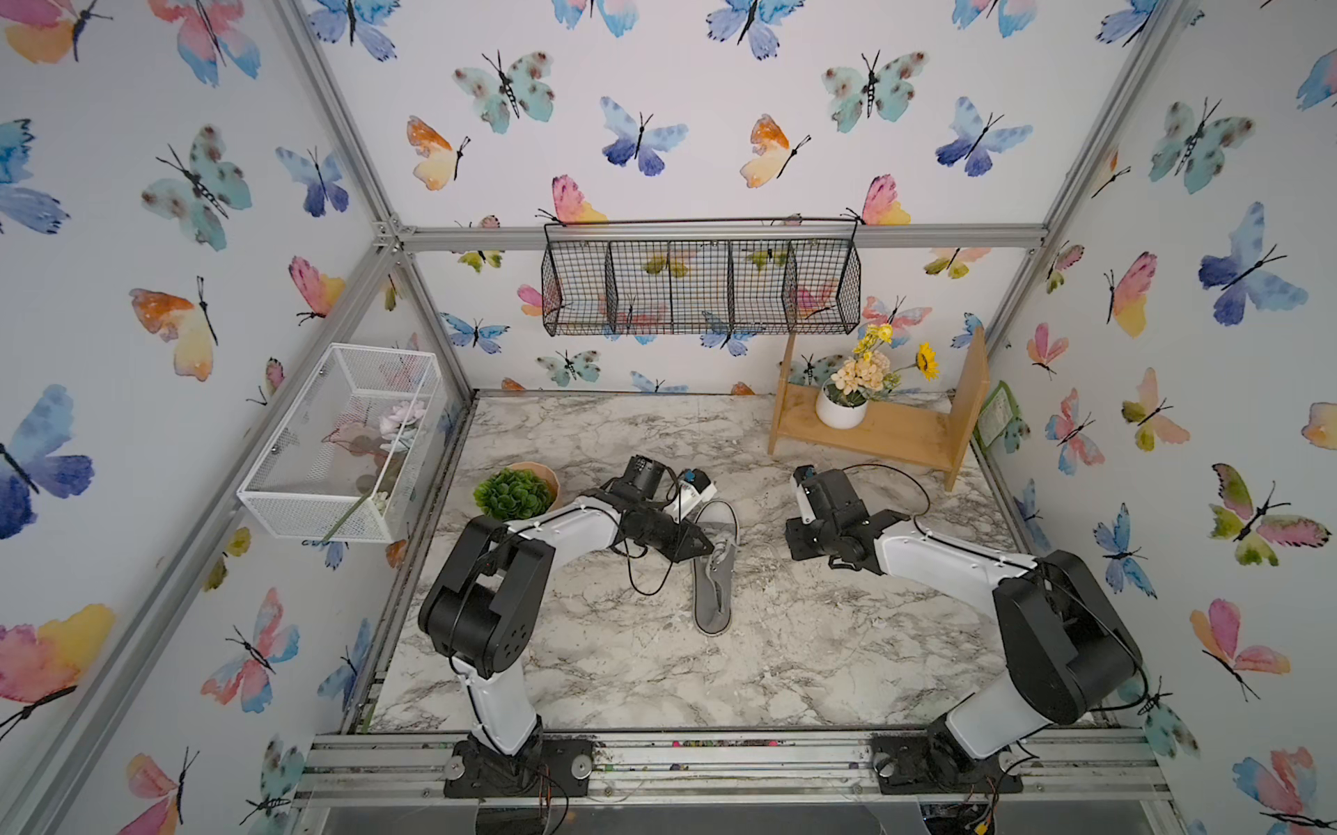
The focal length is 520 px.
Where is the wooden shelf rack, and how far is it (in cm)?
(936, 433), 106.5 cm
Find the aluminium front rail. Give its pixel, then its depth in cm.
(711, 768), 76.3 cm
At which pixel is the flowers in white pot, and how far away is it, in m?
(844, 400), 1.021 m
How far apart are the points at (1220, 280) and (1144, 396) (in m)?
0.180
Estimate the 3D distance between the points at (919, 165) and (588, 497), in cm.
77.7
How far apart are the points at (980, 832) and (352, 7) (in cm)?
141.6
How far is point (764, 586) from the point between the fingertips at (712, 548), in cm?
12.3
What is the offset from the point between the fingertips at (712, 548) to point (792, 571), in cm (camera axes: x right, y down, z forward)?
14.9, 5.1, 4.8
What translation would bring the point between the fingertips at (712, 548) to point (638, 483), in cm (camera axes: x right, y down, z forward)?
-11.5, -12.3, -13.0
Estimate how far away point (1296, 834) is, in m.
0.576
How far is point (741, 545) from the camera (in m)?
0.973
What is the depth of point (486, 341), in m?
1.162
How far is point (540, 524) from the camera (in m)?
0.573
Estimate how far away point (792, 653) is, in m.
0.862
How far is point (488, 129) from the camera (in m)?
0.840
